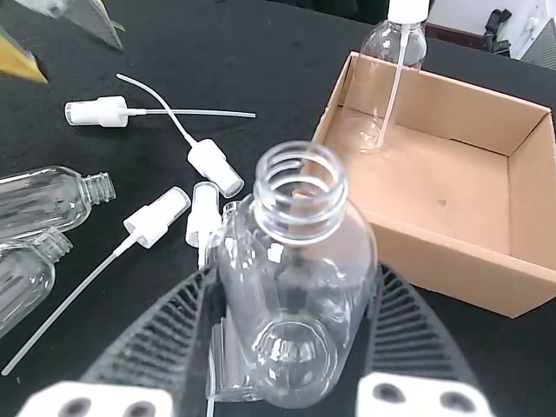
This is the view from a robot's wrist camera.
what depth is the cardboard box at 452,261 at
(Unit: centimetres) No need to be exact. 23 centimetres.
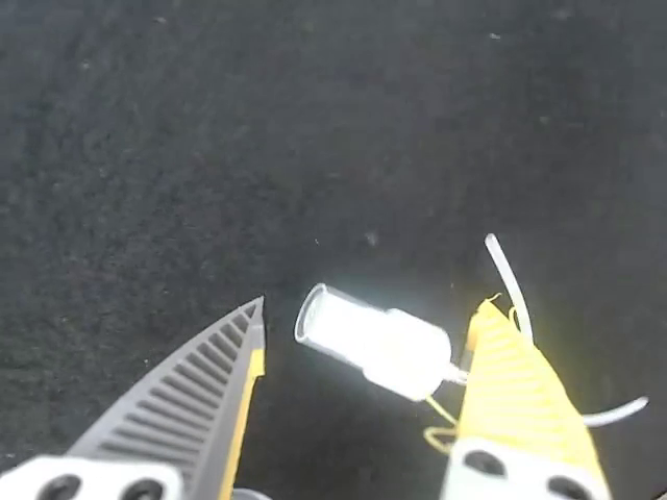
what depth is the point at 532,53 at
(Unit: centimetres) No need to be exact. 14 centimetres.
